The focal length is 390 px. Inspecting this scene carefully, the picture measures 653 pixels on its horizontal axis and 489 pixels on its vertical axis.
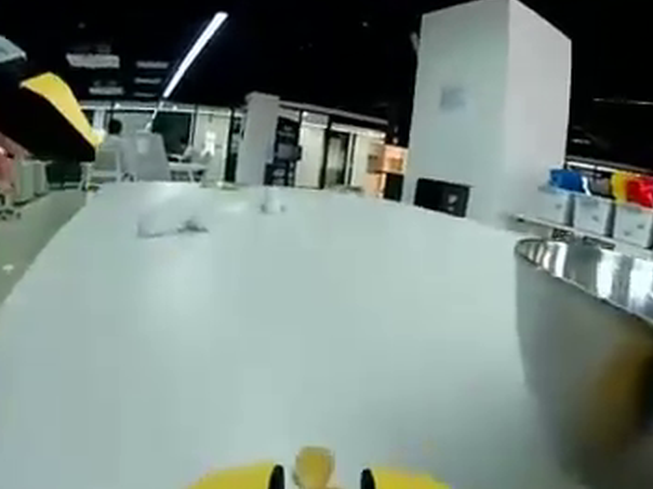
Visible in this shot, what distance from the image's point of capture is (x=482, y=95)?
8.979ft

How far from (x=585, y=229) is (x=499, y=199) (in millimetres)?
729

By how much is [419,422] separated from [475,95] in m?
3.138

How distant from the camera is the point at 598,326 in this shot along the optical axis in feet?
0.255

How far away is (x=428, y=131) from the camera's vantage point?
3250 mm

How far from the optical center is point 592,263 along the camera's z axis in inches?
6.93

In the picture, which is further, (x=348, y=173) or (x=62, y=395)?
(x=348, y=173)

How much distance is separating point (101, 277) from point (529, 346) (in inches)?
13.18

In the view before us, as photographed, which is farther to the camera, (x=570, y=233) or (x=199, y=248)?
(x=570, y=233)

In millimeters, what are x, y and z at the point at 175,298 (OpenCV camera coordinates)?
(-118, 41, 290)

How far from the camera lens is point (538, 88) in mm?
2710

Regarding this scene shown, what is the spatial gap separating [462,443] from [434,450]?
0.016 meters

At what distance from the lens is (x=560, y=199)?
7.426ft

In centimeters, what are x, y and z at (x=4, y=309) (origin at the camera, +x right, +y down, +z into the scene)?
(-23.8, 4.2, 21.5)

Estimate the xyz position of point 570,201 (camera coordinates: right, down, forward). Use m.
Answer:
(1.587, -0.311, 2.202)

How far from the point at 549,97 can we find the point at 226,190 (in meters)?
2.928

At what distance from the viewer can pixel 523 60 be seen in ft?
8.488

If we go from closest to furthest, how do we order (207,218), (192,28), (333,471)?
(333,471) < (207,218) < (192,28)

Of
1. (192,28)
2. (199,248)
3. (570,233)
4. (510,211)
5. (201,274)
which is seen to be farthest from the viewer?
(192,28)

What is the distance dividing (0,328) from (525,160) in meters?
3.201

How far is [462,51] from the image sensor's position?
2880 mm

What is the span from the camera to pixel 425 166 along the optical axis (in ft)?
10.787

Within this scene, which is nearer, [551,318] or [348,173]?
[551,318]
